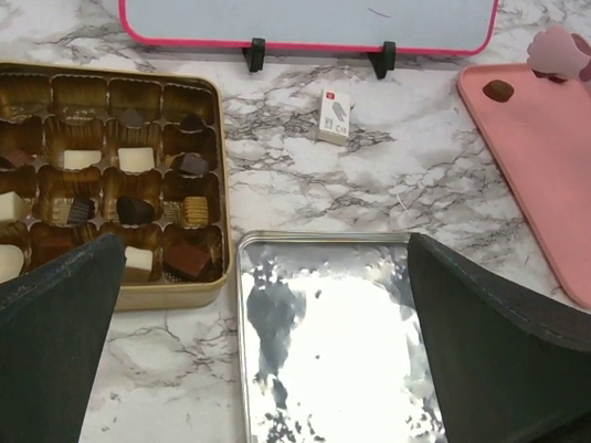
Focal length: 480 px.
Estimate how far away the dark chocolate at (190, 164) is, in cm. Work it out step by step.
Real size ≈ 3.0 cm
Edge pixels: (171, 164), (209, 164)
Size in pixels = 209 - 171 = 38 px
Distance = focal length × real size / size in pixels = 480 × 3.0 / 38 = 37.9 cm
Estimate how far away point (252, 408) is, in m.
0.346
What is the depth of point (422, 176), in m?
0.497
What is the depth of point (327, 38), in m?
0.505
